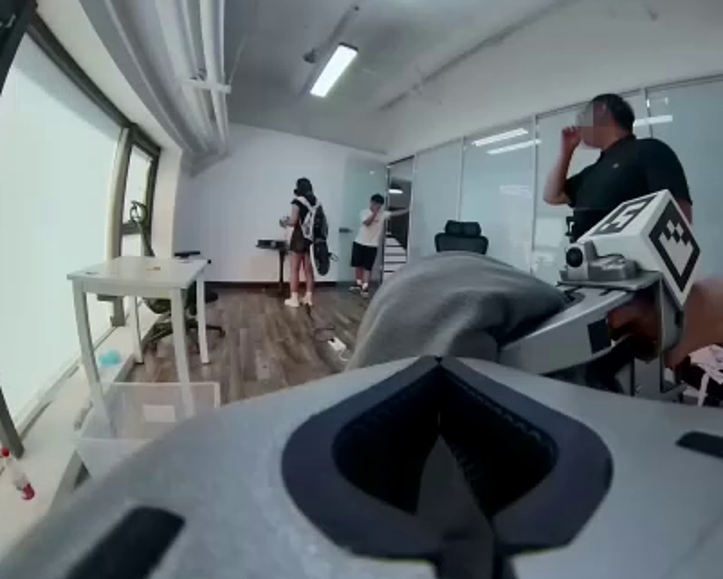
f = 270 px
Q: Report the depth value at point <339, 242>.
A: 491 centimetres, roughly.
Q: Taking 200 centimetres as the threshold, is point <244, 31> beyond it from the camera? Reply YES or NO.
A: YES.
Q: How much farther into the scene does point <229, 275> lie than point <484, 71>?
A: Estimated 188 centimetres.
